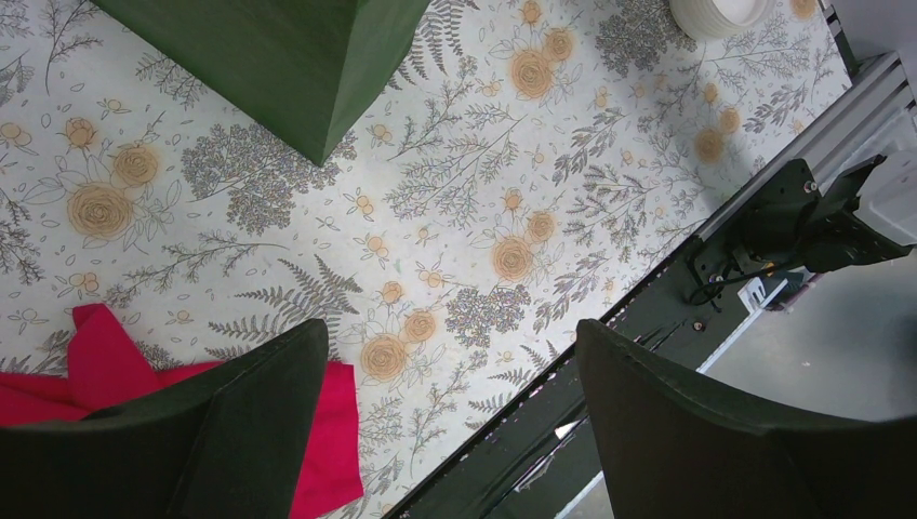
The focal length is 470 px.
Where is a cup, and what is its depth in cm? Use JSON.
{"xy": [712, 21], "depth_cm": 44.5}
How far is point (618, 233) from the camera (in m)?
0.47
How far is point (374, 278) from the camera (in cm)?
39.6
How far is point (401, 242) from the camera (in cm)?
40.1
